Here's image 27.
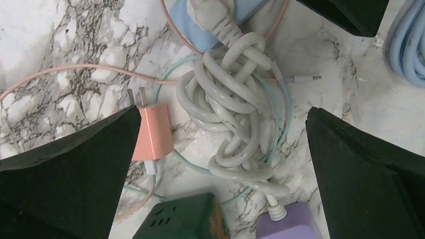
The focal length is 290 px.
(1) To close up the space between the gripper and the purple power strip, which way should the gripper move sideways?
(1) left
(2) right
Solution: 2
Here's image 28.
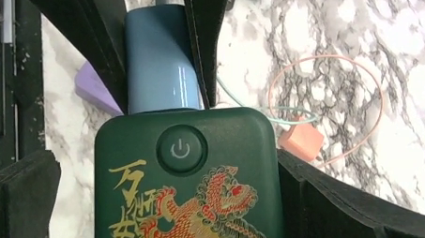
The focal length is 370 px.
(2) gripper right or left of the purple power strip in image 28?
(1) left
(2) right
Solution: 2
